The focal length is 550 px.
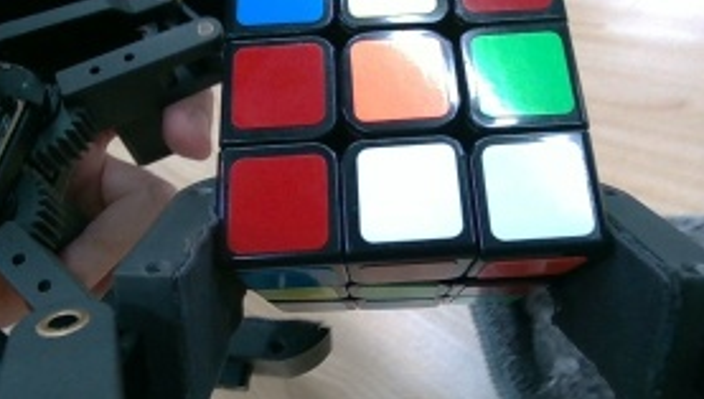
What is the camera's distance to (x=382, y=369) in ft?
0.725

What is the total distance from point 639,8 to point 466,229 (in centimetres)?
33.3

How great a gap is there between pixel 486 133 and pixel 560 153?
0.012 metres

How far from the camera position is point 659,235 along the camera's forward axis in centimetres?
7.9

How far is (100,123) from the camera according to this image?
164mm

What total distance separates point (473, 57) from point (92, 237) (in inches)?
5.38

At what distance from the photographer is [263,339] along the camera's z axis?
0.136 metres

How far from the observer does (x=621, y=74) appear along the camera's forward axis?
0.304 meters

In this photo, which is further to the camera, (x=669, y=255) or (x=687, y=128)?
(x=687, y=128)

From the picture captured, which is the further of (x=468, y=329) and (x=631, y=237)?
(x=468, y=329)

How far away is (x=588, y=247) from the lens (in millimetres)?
83

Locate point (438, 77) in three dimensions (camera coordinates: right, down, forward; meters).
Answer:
(0.014, -0.020, 0.090)

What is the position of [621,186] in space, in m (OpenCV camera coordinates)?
(0.121, -0.006, 0.248)

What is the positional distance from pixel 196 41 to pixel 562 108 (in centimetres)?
11.5

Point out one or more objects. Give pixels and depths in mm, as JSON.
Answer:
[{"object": "cube", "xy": [405, 92], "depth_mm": 90}]

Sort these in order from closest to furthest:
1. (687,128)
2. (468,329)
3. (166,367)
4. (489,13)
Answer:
(166,367) → (489,13) → (468,329) → (687,128)

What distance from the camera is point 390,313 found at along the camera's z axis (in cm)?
23.9

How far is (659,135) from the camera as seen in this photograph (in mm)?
262
